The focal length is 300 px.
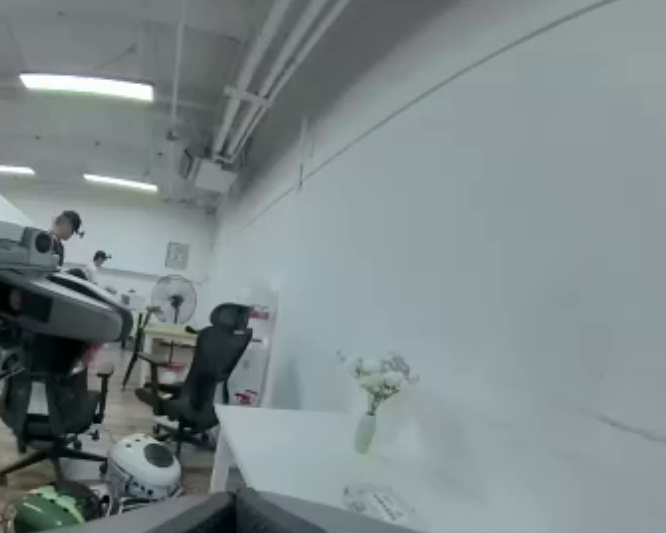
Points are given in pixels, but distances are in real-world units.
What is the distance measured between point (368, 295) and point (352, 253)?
0.304 metres

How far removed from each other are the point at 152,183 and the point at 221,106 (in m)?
2.504

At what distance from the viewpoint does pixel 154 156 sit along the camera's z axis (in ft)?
14.606

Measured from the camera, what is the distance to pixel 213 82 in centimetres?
306.1

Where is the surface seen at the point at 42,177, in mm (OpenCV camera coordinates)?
(-5071, -2036, 3942)

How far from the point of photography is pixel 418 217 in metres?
1.373

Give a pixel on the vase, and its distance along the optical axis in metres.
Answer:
(362, 442), 0.926 metres

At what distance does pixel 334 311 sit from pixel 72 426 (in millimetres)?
1615

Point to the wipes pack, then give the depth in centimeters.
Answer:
(382, 506), 55.6 centimeters

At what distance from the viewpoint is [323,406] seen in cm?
156.2

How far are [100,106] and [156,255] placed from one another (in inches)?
109.93

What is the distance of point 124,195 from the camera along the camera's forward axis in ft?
16.208

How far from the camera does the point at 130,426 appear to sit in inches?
77.46

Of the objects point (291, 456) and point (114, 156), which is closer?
point (291, 456)

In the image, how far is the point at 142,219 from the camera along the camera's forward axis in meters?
5.038

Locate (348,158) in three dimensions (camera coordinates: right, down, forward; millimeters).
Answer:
(118, -691, 2009)

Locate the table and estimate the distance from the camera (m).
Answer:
[279,450], 0.793 m

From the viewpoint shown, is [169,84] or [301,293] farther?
[169,84]

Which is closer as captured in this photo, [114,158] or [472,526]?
[472,526]

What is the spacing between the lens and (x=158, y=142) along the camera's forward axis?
4.131 meters
